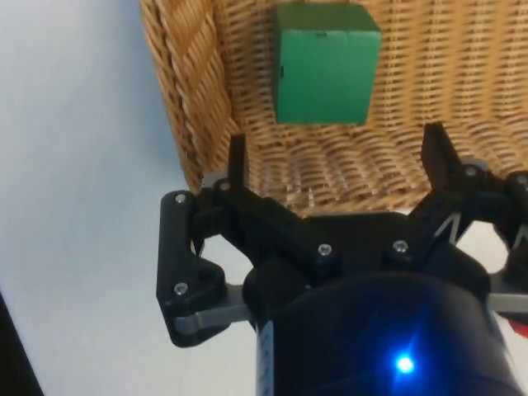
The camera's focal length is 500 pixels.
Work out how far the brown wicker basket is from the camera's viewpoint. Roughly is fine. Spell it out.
Twelve inches
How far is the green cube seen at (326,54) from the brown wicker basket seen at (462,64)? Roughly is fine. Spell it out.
Four inches
